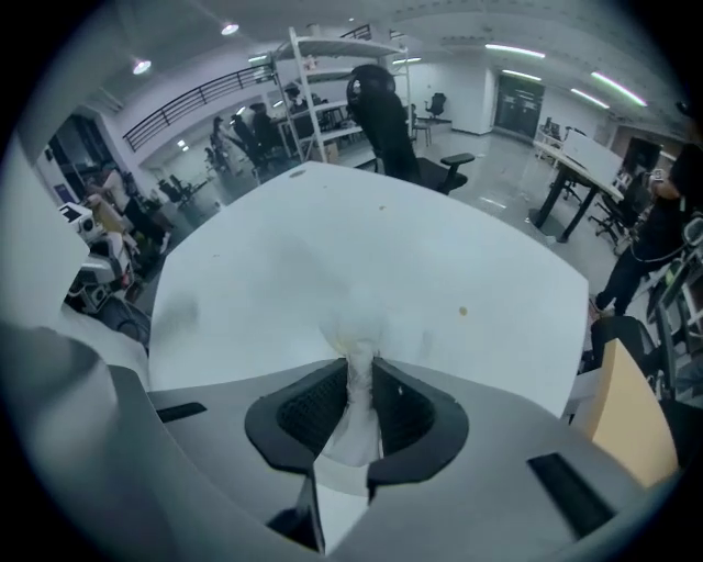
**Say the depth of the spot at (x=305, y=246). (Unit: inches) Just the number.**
9.3

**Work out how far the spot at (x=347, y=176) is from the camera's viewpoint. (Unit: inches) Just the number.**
14.4

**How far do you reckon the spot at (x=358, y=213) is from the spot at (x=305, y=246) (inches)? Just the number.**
4.0

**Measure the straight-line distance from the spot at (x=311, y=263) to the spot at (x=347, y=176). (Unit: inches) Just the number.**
11.0

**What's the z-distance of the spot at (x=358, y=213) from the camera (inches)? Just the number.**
10.3

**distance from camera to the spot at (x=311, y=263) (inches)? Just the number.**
8.4

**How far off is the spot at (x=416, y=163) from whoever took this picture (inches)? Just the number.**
29.1

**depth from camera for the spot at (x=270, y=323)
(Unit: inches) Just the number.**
6.8

